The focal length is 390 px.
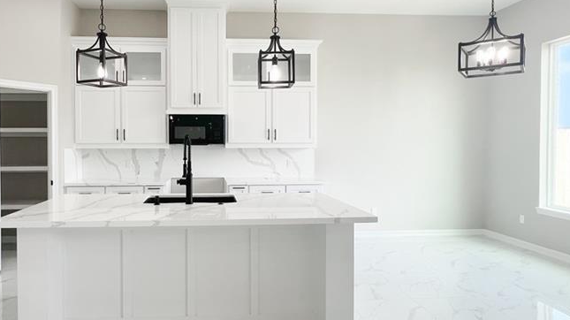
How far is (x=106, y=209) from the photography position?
2.35m

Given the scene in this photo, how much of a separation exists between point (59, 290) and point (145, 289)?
1.82ft

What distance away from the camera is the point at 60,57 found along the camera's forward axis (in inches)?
159

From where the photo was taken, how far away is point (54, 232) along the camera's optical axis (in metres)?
2.27

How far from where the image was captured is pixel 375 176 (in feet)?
18.3

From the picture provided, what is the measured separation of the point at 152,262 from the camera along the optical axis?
2.55 m

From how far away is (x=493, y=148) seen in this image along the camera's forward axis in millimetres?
5773

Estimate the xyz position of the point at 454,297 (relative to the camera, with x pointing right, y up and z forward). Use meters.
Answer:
(1.40, -1.16, 3.61)

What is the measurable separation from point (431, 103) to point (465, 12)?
1.27 metres

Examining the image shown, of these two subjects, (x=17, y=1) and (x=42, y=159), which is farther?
(x=42, y=159)

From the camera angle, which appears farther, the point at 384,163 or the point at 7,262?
the point at 384,163

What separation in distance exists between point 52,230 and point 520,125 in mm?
5379

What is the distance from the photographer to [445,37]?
18.6 feet

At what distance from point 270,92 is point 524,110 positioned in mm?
3121

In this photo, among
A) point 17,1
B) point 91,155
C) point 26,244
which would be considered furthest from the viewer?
point 91,155

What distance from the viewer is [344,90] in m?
5.43

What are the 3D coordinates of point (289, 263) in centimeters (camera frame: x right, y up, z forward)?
(1, -71, 273)

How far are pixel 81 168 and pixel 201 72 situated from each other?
1969 mm

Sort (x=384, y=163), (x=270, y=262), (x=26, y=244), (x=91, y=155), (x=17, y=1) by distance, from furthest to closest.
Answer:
(x=384, y=163) → (x=91, y=155) → (x=17, y=1) → (x=270, y=262) → (x=26, y=244)

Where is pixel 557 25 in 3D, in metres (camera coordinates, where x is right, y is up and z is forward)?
(2.95, 1.50, 4.80)

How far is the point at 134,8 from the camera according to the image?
4759 millimetres

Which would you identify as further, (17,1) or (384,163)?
(384,163)

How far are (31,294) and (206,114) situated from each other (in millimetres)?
2860
